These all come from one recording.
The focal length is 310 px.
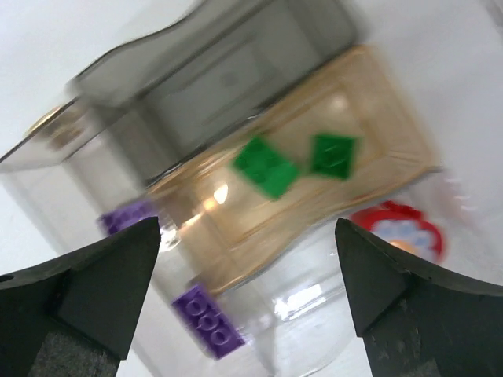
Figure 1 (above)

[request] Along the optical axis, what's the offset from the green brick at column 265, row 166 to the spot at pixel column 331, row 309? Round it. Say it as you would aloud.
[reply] Four centimetres.
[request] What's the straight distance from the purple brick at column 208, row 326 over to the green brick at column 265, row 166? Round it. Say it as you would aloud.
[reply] Fourteen centimetres.
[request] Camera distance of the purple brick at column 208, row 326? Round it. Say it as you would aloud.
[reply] Twenty-five centimetres.
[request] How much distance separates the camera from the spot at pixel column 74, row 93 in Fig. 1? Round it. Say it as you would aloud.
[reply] Nineteen centimetres.
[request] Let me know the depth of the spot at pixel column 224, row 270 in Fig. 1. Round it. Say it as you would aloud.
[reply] Twenty-seven centimetres.
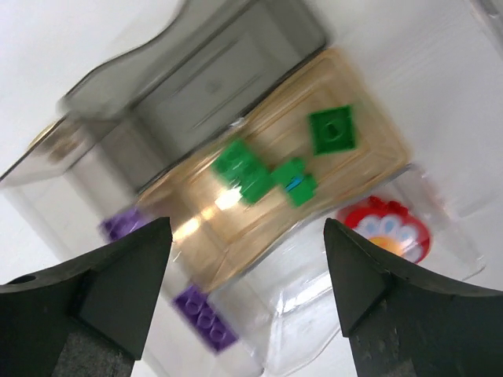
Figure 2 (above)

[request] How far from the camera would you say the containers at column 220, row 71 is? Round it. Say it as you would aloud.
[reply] Twenty-four centimetres.
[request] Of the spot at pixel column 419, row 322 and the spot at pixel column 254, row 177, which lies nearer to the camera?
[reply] The spot at pixel column 419, row 322.
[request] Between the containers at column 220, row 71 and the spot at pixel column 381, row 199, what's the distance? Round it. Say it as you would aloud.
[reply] Sixteen centimetres.
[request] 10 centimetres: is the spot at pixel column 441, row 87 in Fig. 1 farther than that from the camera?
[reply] Yes.
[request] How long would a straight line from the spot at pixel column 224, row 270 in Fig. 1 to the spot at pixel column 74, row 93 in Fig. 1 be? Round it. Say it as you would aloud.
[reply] Seventeen centimetres.
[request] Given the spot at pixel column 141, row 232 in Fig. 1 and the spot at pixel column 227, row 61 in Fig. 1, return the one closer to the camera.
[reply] The spot at pixel column 141, row 232 in Fig. 1.
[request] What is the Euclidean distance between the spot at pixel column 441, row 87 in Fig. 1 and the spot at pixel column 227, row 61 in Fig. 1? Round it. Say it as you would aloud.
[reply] Sixteen centimetres.
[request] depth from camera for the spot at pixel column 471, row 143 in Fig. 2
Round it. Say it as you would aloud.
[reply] Twenty-three centimetres.
